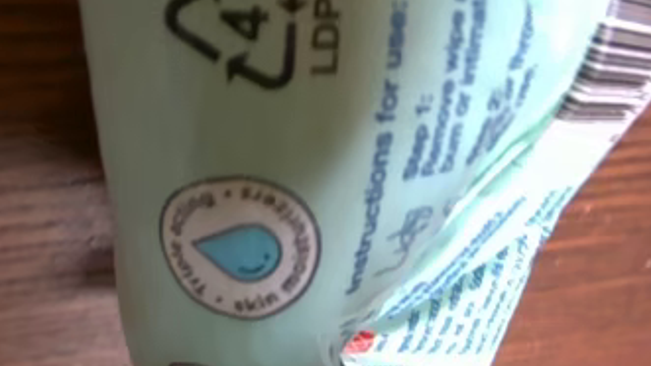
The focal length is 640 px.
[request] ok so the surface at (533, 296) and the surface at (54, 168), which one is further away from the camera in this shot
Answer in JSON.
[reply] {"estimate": "surface at (533, 296)"}
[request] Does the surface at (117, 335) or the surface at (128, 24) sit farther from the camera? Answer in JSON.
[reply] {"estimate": "surface at (117, 335)"}
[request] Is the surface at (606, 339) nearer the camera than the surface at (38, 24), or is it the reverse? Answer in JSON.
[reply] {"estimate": "surface at (38, 24)"}
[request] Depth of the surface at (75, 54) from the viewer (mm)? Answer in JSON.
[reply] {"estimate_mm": 80}
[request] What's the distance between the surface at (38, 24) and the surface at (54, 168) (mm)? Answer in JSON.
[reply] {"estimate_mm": 22}
